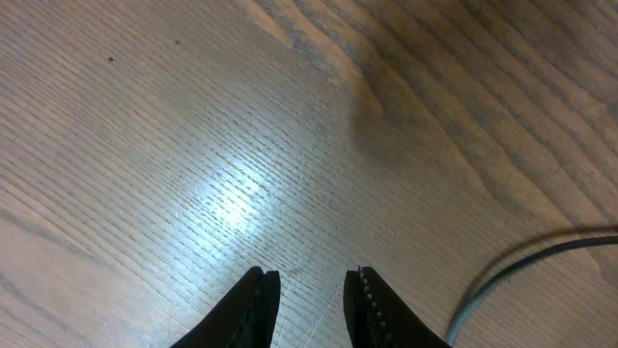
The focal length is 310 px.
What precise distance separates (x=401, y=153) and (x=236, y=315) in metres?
0.13

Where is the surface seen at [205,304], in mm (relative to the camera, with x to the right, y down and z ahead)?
(-72, 88, 211)

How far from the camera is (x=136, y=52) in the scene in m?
0.17

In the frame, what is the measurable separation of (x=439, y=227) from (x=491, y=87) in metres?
0.08

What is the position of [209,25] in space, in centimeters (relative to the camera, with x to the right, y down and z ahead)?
(-5.4, -7.8, 16.4)

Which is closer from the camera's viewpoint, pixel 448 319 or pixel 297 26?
pixel 297 26

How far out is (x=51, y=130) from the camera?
185mm

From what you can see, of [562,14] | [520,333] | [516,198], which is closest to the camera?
[562,14]

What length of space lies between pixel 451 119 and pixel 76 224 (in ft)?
0.78

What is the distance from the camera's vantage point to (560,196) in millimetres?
174

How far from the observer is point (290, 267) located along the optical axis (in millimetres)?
198

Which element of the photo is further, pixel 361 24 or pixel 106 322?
pixel 106 322

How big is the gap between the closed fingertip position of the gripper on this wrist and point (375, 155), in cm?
9.9

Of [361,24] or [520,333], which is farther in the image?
[520,333]

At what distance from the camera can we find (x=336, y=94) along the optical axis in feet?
0.55

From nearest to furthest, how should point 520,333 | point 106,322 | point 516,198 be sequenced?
1. point 516,198
2. point 520,333
3. point 106,322

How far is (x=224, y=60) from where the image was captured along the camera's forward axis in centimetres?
16.8

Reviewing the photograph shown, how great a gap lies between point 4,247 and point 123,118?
131 millimetres

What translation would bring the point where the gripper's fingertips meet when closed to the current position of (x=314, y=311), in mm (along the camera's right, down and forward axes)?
(3, 56, 110)

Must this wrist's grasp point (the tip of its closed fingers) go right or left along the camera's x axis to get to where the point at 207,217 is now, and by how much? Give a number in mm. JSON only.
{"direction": "left", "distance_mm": 63}

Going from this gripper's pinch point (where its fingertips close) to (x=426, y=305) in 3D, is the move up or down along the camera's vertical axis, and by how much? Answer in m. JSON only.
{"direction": "down", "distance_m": 0.050}

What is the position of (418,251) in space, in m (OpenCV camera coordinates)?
(0.065, 0.047, 0.189)

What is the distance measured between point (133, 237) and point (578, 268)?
0.28m

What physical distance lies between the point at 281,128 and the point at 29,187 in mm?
167

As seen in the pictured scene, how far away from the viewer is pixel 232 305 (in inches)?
2.67

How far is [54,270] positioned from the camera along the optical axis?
21.2 cm

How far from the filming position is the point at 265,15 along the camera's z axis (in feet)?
0.53
